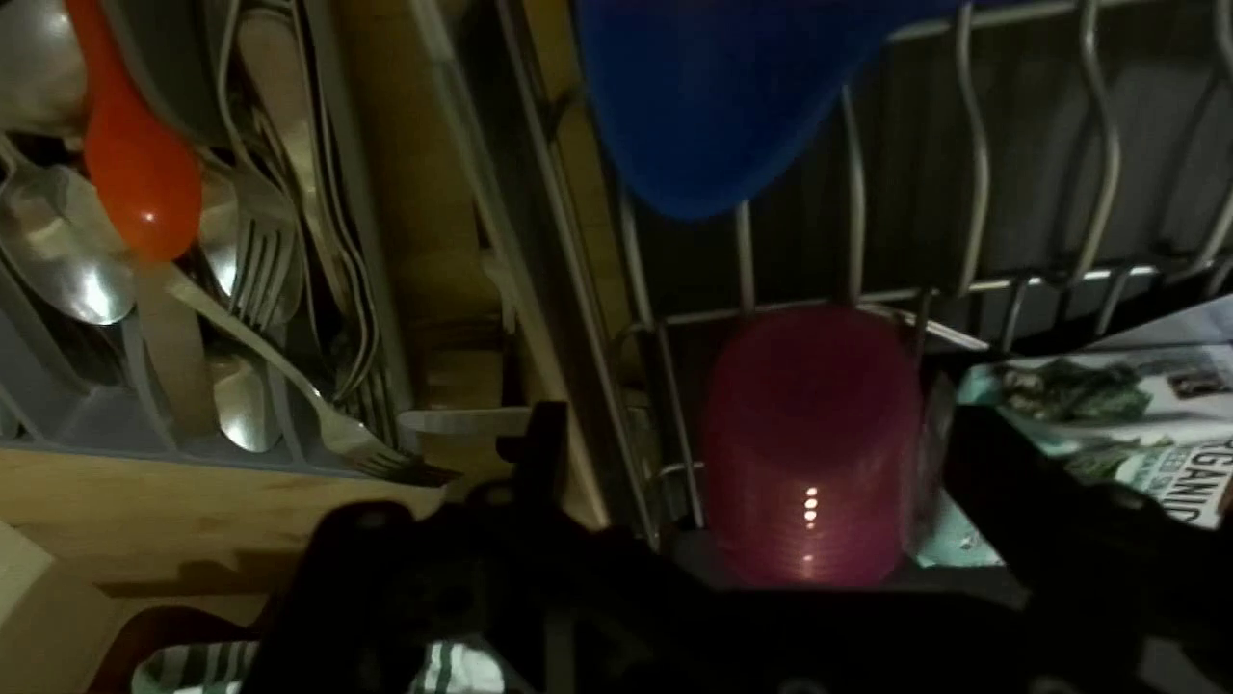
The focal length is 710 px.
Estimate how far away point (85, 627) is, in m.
0.55
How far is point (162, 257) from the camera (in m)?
0.25
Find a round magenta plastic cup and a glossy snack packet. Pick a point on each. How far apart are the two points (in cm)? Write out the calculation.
Round magenta plastic cup: at (814, 444), depth ~ 18.7 cm
Glossy snack packet: at (1122, 400), depth ~ 22.0 cm
Gap in the image plane ~ 10.5 cm
Depth gap = 22.0 - 18.7 = 3.3 cm
Distance = sqrt(gap in the image plane**2 + depth gap**2) = sqrt(10.5**2 + 3.3**2) = 11.0 cm
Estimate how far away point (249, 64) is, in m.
0.23
